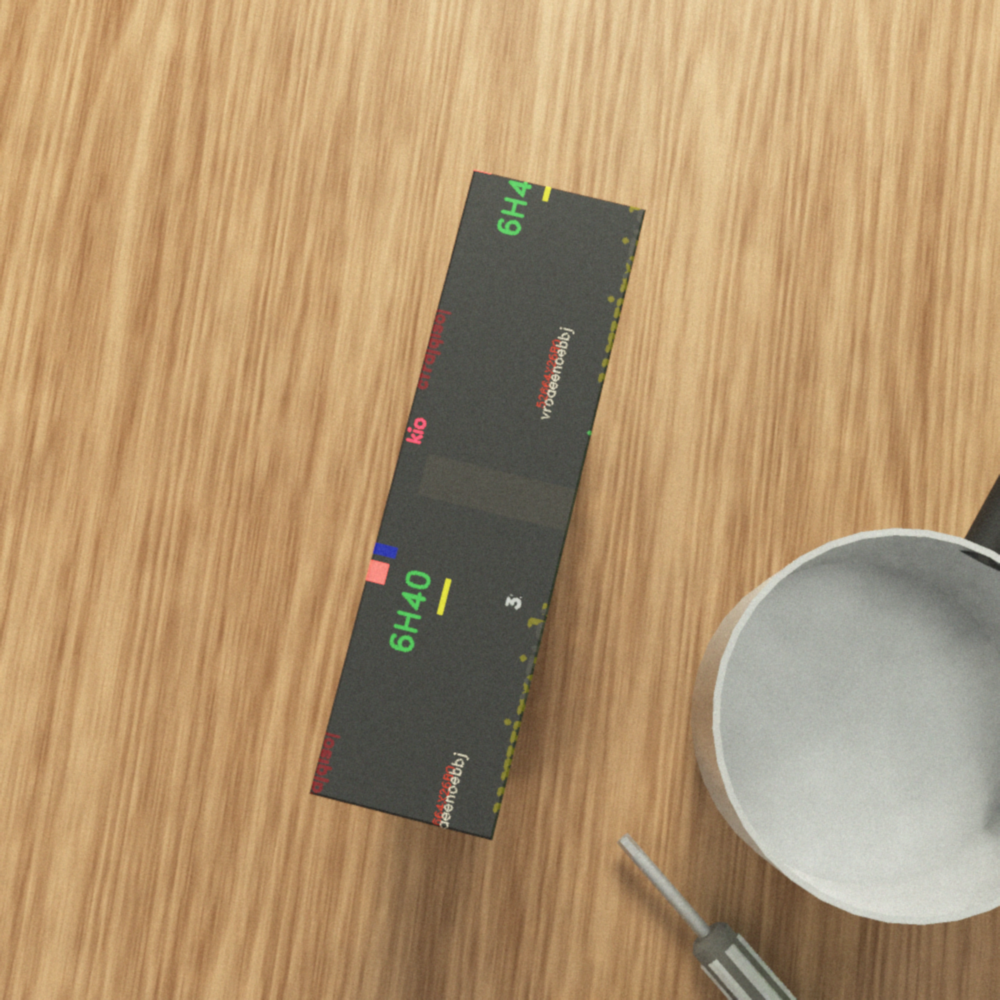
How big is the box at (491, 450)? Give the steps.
Physical size ~ 19.2 cm
Edge pixels: (401, 816), (557, 189)
Size in pixels = sqrt((557 - 401)**2 + (816 - 189)**2) = 646 px
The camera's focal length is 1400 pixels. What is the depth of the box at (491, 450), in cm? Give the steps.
Depth = focal length * physical size / size in pixels = 1400 * 19.2 / 646 = 41.6 cm
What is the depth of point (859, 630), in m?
0.707
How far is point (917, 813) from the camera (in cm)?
69.3
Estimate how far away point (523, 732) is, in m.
0.705
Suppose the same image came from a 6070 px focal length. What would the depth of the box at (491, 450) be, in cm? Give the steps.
Depth = focal length * physical size / size in pixels = 6070 * 19.2 / 646 = 180.4 cm
